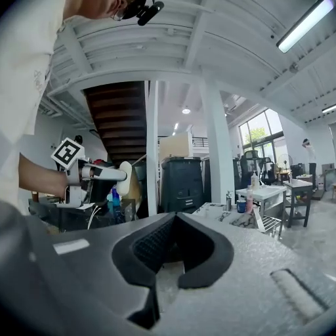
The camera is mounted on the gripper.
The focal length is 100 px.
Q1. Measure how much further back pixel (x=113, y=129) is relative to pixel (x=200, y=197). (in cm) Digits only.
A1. 91.0

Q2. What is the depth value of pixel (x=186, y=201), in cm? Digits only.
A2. 123.0

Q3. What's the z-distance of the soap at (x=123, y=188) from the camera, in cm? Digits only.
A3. 24.2

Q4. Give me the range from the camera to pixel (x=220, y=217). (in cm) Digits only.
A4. 70.1

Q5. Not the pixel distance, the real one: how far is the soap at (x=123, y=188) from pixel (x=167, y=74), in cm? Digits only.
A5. 176.5

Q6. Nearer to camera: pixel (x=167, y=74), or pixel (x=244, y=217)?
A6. pixel (x=244, y=217)

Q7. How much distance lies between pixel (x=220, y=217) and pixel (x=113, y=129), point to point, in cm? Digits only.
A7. 269.0

